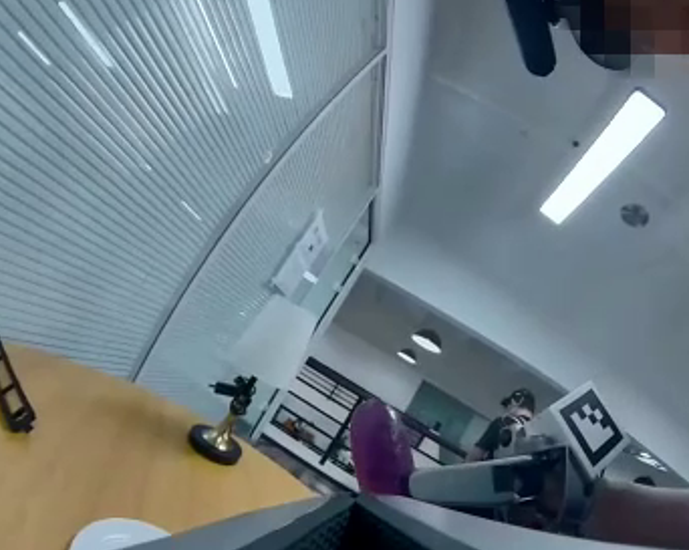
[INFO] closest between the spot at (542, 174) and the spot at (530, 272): the spot at (542, 174)
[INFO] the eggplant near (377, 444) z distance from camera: 0.20 m
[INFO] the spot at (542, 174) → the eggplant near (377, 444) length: 2.74 m
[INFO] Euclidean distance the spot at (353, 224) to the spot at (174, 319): 1.56 m
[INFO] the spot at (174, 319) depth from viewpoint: 0.96 m
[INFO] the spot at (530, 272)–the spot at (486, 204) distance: 0.92 m
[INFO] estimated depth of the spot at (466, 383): 4.00 m
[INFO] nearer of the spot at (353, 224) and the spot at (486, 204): the spot at (353, 224)
